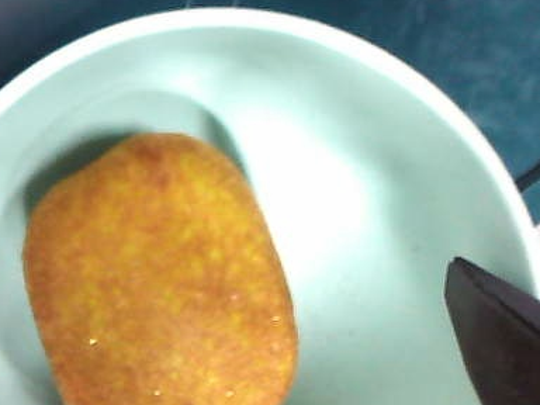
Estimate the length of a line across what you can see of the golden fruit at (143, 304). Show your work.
Physical size ≈ 5.3 cm
Opposite edges: (41, 338), (279, 259)
Size in pixels = √((279 - 41)² + (338 - 259)²) = 251 px
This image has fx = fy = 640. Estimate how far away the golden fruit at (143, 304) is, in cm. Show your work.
Distance = focal length × physical size / size in pixels = 640 × 5.3 / 251 = 13.5 cm
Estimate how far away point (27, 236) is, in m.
0.140
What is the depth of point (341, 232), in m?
0.168
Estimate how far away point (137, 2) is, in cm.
17.6
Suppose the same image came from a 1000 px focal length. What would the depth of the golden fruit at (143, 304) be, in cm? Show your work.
Distance = focal length × physical size / size in pixels = 1000 × 5.3 / 251 = 21.1 cm
